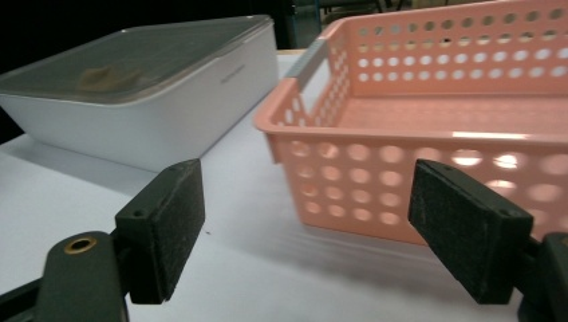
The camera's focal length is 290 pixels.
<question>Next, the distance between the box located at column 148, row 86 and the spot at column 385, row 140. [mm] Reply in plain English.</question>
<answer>The 3D distance between the box located at column 148, row 86 and the spot at column 385, row 140 comes to 196 millimeters.</answer>
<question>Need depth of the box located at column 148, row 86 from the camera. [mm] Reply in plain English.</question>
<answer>In this image, the depth of the box located at column 148, row 86 is roughly 236 millimeters.</answer>
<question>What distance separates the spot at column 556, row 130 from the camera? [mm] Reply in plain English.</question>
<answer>Seen from the camera, the spot at column 556, row 130 lies at a depth of 222 millimeters.</answer>
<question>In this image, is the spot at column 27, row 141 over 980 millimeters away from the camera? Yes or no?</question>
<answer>No</answer>
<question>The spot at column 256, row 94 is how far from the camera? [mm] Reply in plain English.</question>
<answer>Looking through the camera, the spot at column 256, row 94 is about 352 millimeters away.</answer>
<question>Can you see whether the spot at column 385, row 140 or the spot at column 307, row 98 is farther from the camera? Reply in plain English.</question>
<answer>From the camera's viewpoint, the farther of the spot at column 385, row 140 and the spot at column 307, row 98 is the spot at column 307, row 98.</answer>
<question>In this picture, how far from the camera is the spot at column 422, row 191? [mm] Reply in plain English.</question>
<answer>Measured from the camera, the spot at column 422, row 191 is 89 millimeters away.</answer>
